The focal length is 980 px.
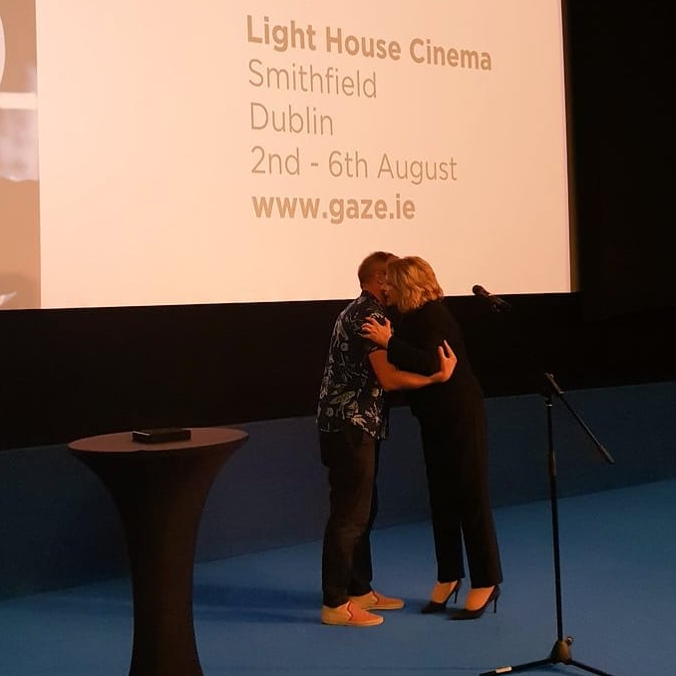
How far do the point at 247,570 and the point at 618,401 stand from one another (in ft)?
9.06

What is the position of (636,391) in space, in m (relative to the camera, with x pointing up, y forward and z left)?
(-0.33, 5.98, -1.83)

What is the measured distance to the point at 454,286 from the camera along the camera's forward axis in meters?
5.03

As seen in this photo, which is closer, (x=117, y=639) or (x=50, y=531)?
(x=117, y=639)

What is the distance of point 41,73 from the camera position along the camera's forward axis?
12.7ft

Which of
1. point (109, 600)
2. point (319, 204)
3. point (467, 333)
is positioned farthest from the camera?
point (467, 333)

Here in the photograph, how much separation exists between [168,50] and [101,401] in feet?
5.01

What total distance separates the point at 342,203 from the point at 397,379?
5.18 feet

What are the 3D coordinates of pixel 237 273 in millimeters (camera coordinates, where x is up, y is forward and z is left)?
(287, 4349, 446)

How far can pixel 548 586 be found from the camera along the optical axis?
3754 mm

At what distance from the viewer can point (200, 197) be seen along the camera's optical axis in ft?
13.9

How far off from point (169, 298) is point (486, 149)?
1979 mm

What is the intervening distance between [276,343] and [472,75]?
5.83 feet

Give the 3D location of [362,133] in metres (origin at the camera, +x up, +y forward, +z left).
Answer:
(0.99, 4.70, -0.12)

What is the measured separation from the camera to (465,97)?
5079 mm

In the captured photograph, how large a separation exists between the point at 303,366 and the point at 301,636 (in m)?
1.76

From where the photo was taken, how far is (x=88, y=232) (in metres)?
3.98

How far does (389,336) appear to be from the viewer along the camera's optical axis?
324cm

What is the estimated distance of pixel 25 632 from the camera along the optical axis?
343cm

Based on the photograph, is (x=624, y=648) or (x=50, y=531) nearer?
(x=624, y=648)

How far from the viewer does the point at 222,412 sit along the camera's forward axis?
4.55 meters

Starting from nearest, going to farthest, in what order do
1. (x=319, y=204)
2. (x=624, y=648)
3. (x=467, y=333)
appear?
(x=624, y=648) → (x=319, y=204) → (x=467, y=333)

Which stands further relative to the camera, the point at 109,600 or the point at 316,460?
the point at 316,460
